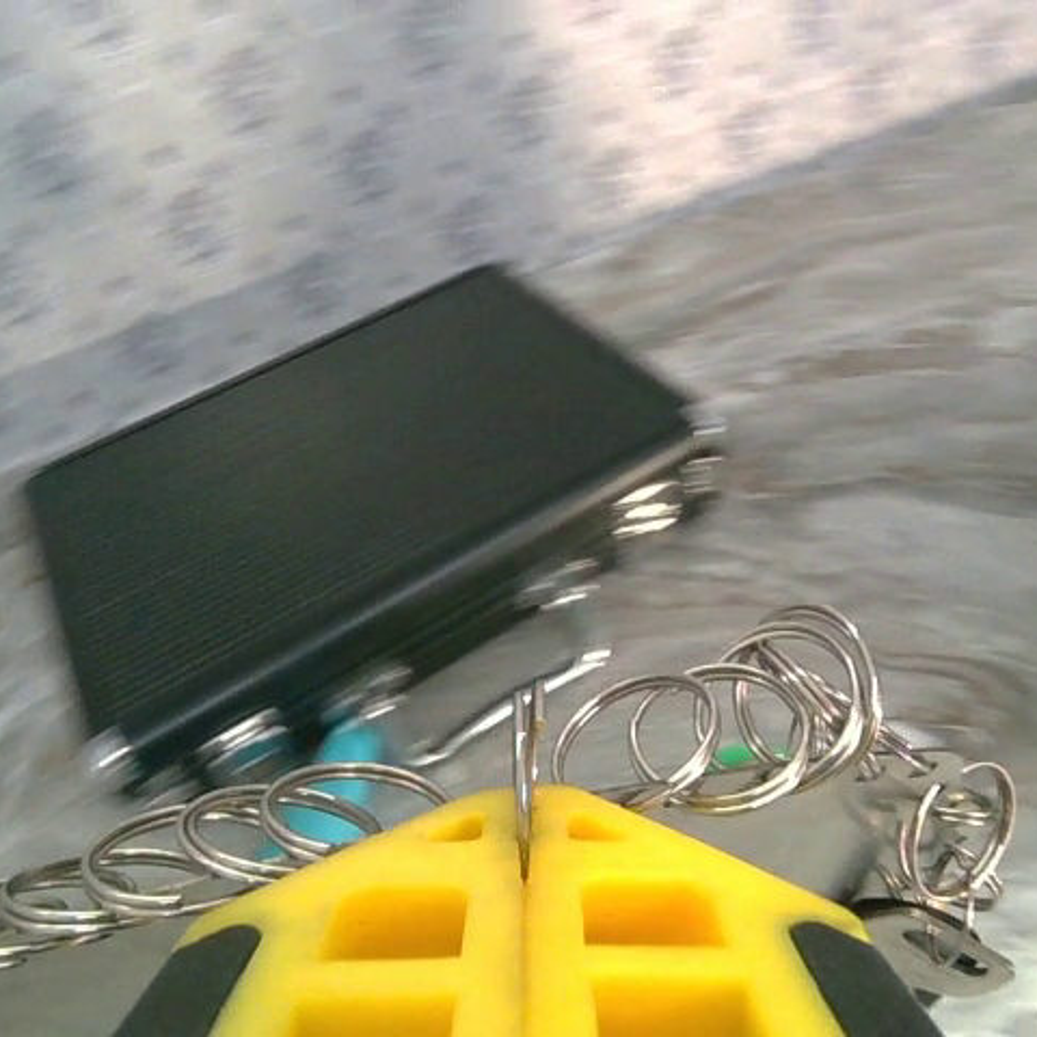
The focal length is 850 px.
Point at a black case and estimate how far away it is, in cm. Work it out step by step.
Location: (351, 508)
Endpoints: (70, 652), (658, 380)
Size in the image = √((658 - 70)² + (652 - 380)²) = 648 px
Physical size ≈ 28.4 cm
Distance from the camera = focal length · physical size / size in the image = 850 · 28.4 / 648 = 37.3 cm
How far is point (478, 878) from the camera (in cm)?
7.1
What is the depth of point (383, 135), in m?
0.541
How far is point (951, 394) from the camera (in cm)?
45.8
